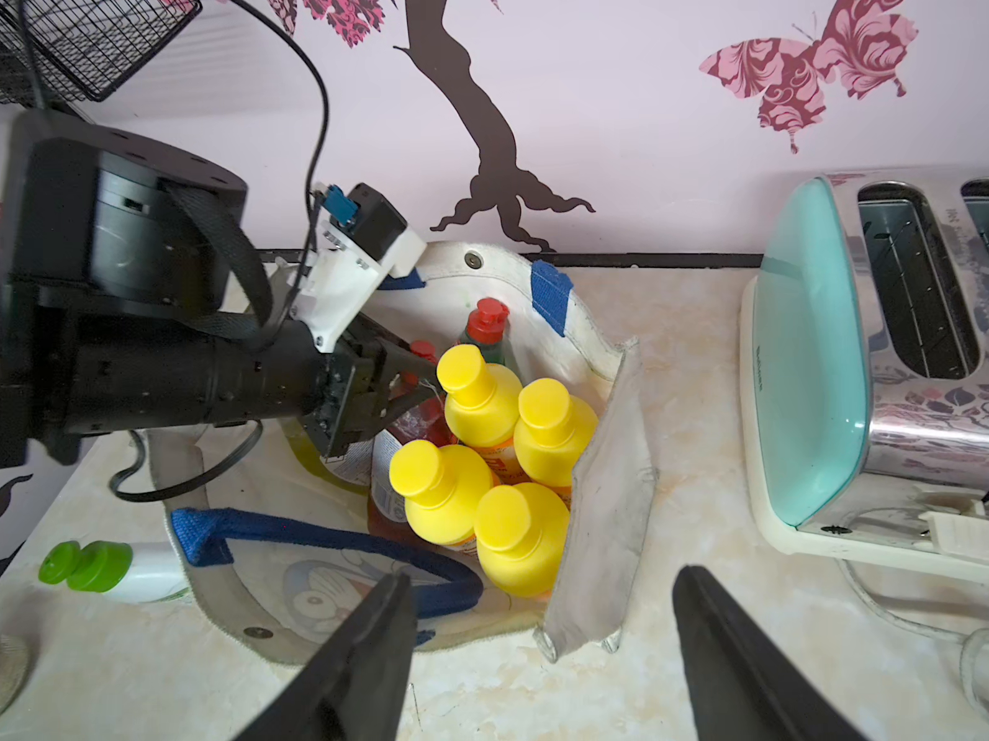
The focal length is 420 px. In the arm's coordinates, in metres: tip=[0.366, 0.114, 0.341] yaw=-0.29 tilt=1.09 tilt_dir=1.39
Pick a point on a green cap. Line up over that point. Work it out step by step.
Green cap: at (94, 567)
Where the gripper would land: (620, 654)
Gap right in the image: about -0.349 m
Gap up in the image: about 0.039 m
Image right, in the arm's axes = (cos(yaw), sin(yaw)) = (cos(-0.29), sin(-0.29)) = (0.958, -0.286)
Image up, in the arm's axes = (-sin(yaw), cos(yaw)) = (0.286, 0.958)
Move = gap right * image right + gap up * image up = -0.349 * (0.958, -0.286) + 0.039 * (0.286, 0.958) = (-0.323, 0.137) m
New position = tip + move = (0.366, 0.114) + (-0.323, 0.137) = (0.043, 0.251) m
Length of the move = sqrt((-0.323)^2 + 0.137^2) = 0.351 m
Lined up already (within 0.02 m)? 0.351 >= 0.02, so no
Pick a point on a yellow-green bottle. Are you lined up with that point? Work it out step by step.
Yellow-green bottle: at (524, 516)
Where the gripper would land: (620, 654)
Gap right in the image: about -0.028 m
Gap up in the image: about 0.043 m
Image right, in the arm's axes = (cos(yaw), sin(yaw)) = (cos(-0.29), sin(-0.29)) = (0.958, -0.286)
Image up, in the arm's axes = (-sin(yaw), cos(yaw)) = (0.286, 0.958)
Move = gap right * image right + gap up * image up = -0.028 * (0.958, -0.286) + 0.043 * (0.286, 0.958) = (-0.015, 0.049) m
New position = tip + move = (0.366, 0.114) + (-0.015, 0.049) = (0.351, 0.163) m
Length of the move = sqrt((-0.015)^2 + 0.049^2) = 0.051 m
Lined up (within 0.02 m)? 0.051 >= 0.02, so no
